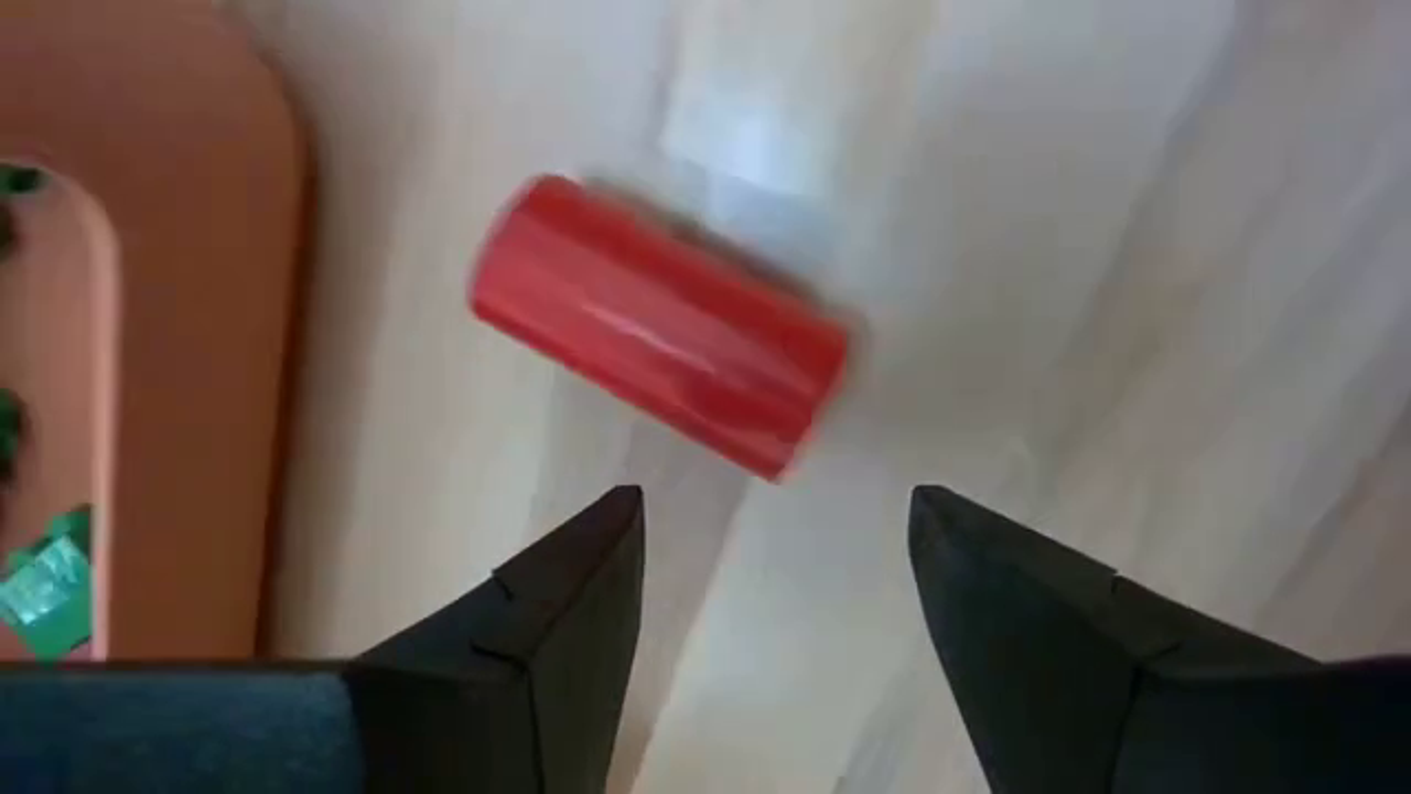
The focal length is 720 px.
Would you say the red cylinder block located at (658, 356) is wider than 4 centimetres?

no

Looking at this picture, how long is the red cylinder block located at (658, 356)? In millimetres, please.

about 59 millimetres

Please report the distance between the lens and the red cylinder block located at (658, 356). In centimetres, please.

about 11.2 centimetres

